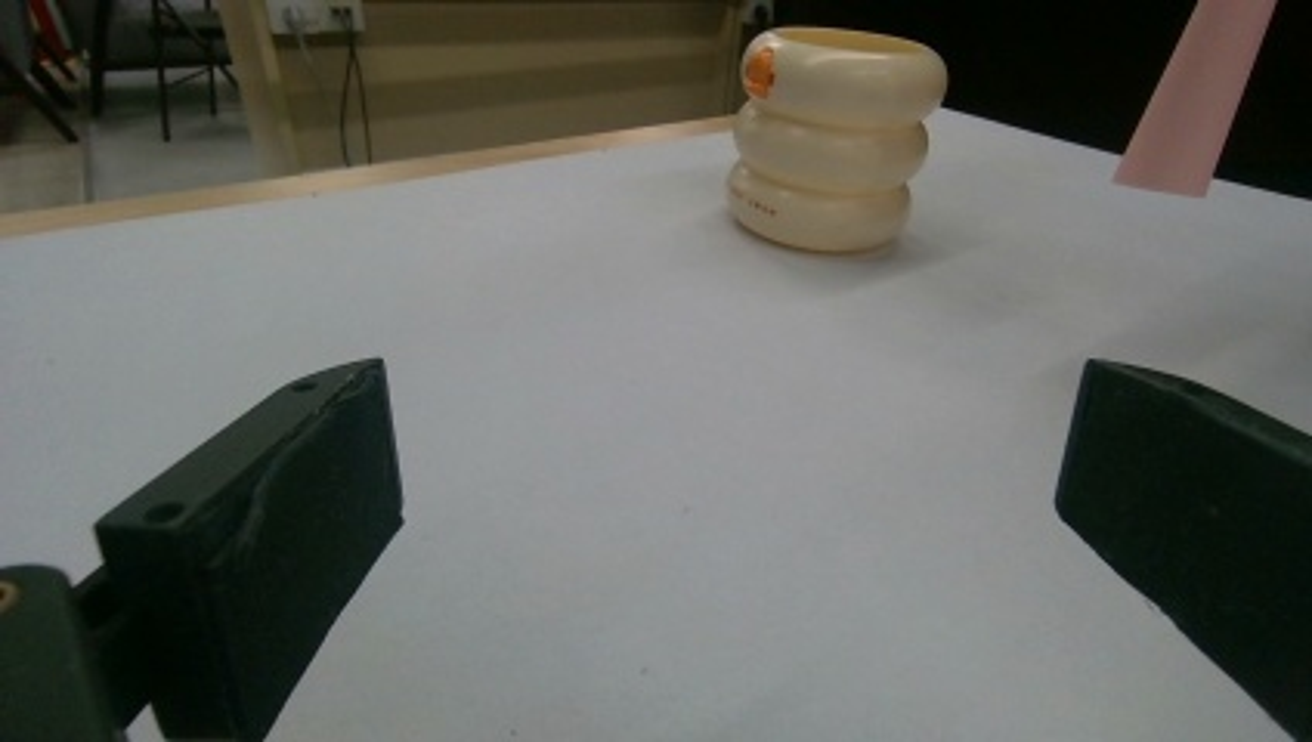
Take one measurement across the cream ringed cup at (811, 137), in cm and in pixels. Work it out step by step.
Physical size ≈ 9.9 cm
Endpoints: (734, 129), (927, 151)
Size in the image = √((927 - 734)² + (151 - 129)²) = 194 px
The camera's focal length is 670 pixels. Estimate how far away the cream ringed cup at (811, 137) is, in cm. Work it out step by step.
Distance from the camera = focal length · physical size / size in the image = 670 · 9.9 / 194 = 34.2 cm
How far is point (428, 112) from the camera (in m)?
1.50
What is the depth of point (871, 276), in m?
0.34
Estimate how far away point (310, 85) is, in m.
1.36
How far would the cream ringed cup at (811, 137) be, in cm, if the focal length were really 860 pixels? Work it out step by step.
Distance from the camera = focal length · physical size / size in the image = 860 · 9.9 / 194 = 43.9 cm
